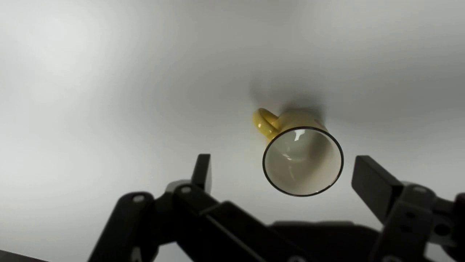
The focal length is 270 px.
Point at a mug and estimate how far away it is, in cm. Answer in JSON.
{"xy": [302, 162], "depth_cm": 40.4}
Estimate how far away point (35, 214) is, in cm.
54.2
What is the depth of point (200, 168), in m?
0.138
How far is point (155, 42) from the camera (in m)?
0.371
